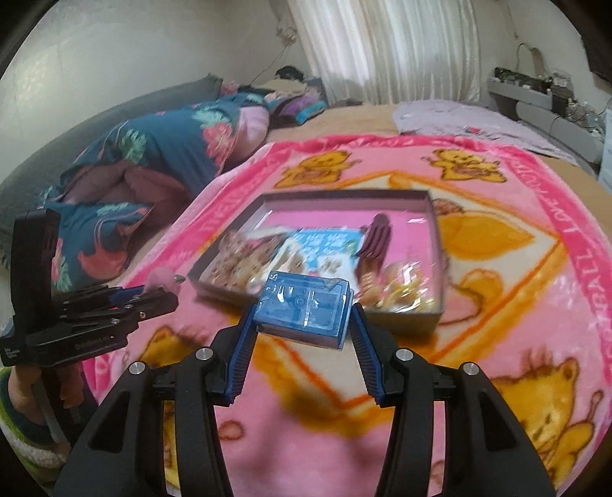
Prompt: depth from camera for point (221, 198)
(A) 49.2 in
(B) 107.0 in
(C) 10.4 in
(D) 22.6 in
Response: (D) 22.6 in

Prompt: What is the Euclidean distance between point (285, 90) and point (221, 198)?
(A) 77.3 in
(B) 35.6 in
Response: (A) 77.3 in

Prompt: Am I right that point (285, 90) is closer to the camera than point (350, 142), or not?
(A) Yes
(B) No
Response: (B) No

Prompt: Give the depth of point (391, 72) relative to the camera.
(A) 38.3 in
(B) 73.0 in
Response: (B) 73.0 in

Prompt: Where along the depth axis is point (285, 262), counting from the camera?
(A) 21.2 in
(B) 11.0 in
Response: (B) 11.0 in

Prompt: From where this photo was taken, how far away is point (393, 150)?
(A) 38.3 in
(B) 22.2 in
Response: (B) 22.2 in

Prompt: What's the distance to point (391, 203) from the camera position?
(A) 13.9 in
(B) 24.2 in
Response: (A) 13.9 in

